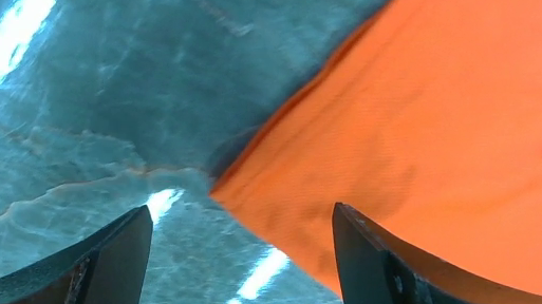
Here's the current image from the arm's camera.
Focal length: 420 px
> How big is the sideways gap from the hand to the orange t-shirt at pixel <434, 126>, and which way? Reply in plain English.
Roughly 9.1 cm right.
> Along the line the hand is pointing, how far ahead of the fingertips does the orange t-shirt at pixel <434, 126> lie? Reply in plain English.
5.6 cm forward.
